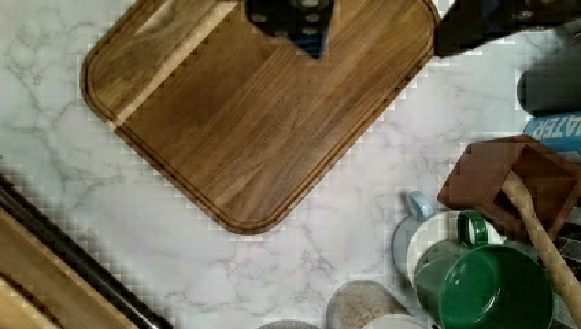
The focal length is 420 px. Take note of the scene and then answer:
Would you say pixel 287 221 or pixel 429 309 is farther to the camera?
pixel 287 221

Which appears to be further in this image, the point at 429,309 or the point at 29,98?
the point at 29,98

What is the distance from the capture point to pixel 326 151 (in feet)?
1.718

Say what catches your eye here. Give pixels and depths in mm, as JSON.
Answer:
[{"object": "brown rounded wooden tray", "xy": [254, 117], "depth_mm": 520}]

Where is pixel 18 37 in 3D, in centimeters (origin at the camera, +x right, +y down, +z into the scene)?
(-34.3, -15.1, 52.0)

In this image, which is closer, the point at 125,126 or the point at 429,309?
the point at 429,309

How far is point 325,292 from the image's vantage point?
535 mm

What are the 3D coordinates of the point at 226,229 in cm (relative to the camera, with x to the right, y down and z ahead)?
(-8.7, 8.6, 52.1)

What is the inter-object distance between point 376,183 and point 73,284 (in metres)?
0.379

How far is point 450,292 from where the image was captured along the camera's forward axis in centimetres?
45.3

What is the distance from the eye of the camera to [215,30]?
0.518 metres

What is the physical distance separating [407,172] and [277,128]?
0.582ft

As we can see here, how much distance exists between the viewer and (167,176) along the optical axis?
519 mm

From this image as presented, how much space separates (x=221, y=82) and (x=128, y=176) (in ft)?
0.533

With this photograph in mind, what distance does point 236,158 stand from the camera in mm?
518

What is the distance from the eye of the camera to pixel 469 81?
0.555 m

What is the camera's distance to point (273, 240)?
20.96 inches

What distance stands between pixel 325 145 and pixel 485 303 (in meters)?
0.250
